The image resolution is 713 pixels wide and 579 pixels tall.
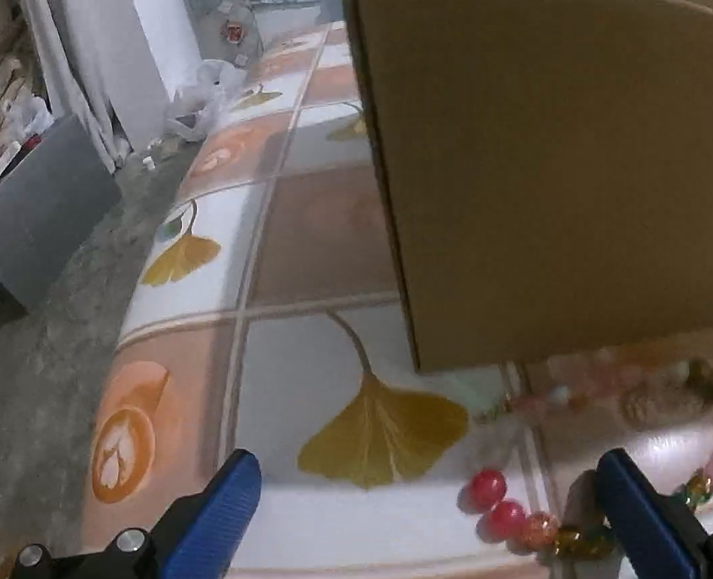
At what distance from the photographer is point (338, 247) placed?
178 millimetres

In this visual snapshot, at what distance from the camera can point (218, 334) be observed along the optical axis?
0.518 feet

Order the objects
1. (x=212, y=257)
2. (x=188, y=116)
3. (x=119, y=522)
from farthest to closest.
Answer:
1. (x=188, y=116)
2. (x=212, y=257)
3. (x=119, y=522)

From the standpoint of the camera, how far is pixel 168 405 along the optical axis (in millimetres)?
140

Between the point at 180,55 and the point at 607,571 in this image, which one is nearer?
the point at 607,571

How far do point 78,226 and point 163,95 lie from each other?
2.125 feet

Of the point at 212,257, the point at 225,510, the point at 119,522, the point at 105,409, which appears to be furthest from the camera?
the point at 212,257

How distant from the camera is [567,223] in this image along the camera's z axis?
0.080m

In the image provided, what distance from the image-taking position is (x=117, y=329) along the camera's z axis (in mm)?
895

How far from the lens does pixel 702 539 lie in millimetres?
48

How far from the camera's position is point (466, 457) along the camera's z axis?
0.110m

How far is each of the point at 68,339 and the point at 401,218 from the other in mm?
1173

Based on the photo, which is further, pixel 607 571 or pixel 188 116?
pixel 188 116

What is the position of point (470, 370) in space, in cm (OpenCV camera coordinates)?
(3.7, 2.6, 12.8)

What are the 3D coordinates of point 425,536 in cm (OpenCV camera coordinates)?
(1.7, 6.7, 9.7)

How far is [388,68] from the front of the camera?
57 millimetres

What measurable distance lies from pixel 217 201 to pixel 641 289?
0.210m

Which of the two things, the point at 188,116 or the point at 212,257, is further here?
the point at 188,116

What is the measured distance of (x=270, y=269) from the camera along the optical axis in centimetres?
17.7

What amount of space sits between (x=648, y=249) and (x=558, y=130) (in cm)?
4.6

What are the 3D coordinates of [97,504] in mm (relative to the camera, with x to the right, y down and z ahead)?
(-103, 75, 119)

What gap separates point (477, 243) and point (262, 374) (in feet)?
0.299

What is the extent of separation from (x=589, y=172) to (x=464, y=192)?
25 millimetres
